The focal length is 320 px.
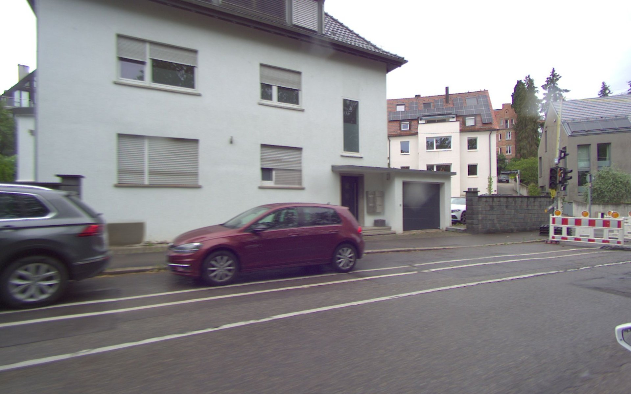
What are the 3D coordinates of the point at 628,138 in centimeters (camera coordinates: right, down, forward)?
(3069, -574, 3194)

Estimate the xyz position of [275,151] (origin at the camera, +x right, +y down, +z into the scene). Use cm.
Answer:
(-163, -178, 1242)

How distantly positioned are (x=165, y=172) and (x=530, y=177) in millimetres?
51529

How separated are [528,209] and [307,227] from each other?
1454 cm

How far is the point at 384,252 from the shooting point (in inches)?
373

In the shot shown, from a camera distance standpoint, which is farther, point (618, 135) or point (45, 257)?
point (618, 135)

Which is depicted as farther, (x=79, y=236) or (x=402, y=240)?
(x=402, y=240)

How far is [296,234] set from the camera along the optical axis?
643cm

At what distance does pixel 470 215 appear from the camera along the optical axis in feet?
47.9

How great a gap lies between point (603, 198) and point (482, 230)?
2341 cm

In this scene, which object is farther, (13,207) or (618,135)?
(618,135)

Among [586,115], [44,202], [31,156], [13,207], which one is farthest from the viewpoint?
[586,115]

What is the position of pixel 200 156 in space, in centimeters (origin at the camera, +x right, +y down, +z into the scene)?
(-398, -139, 1095)

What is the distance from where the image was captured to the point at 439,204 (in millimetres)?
15872

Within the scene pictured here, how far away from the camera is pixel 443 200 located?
51.7 feet

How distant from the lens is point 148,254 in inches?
405

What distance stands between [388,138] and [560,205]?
19.1 m

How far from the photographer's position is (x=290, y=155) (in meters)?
12.7

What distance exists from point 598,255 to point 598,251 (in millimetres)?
815

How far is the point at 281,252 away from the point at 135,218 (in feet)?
20.3

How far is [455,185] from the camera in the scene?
37170mm

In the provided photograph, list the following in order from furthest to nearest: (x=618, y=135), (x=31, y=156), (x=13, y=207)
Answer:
(x=618, y=135), (x=31, y=156), (x=13, y=207)

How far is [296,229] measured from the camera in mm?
6422
